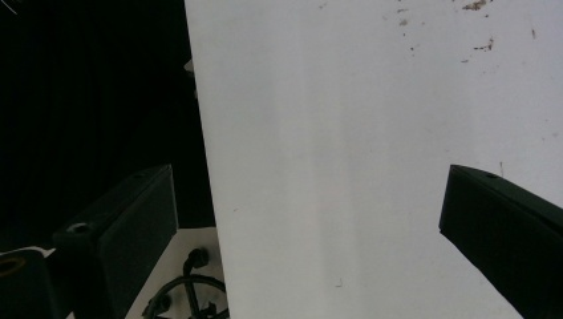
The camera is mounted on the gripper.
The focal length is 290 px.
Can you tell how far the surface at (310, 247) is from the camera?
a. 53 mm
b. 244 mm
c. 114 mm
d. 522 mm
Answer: b.
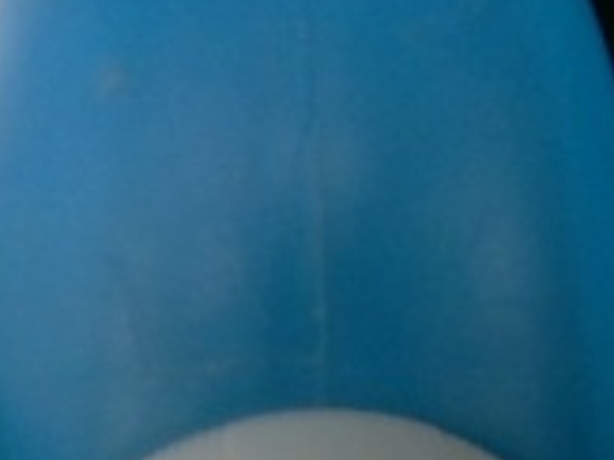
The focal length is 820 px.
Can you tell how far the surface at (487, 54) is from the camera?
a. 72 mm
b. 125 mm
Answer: a.
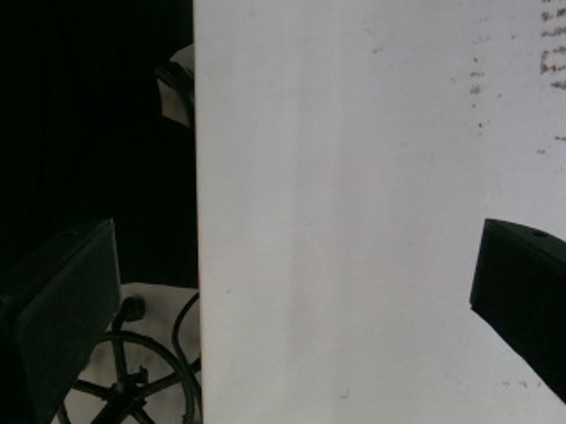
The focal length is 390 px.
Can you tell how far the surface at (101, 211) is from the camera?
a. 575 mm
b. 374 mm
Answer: b.
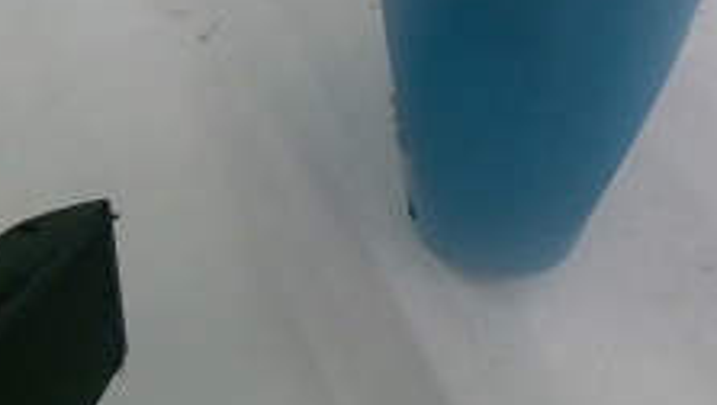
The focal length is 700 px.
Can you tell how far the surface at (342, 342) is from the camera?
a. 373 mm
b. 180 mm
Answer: b.
